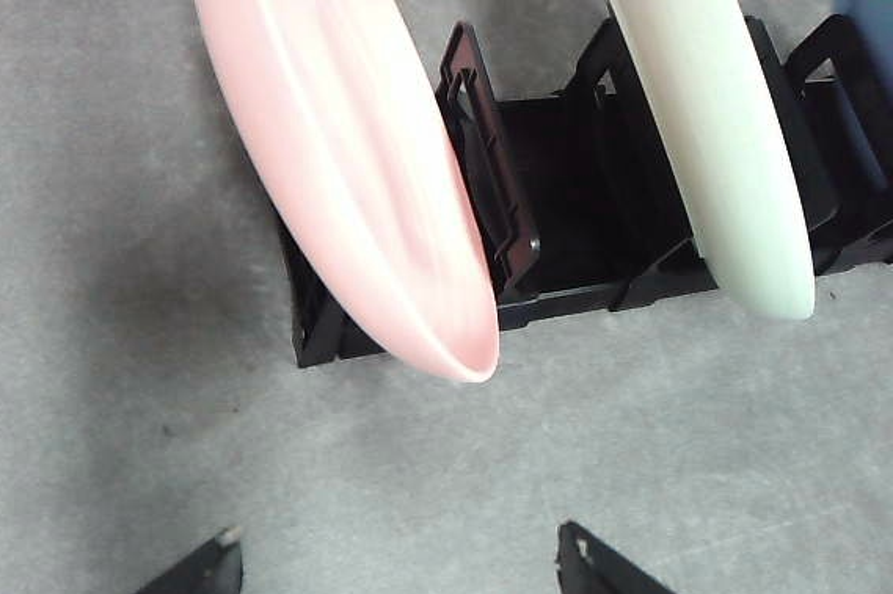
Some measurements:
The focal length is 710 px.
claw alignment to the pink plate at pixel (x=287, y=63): left: 0.026 m, then up: 0.080 m
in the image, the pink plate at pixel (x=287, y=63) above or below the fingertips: above
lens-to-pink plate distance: 0.156 m
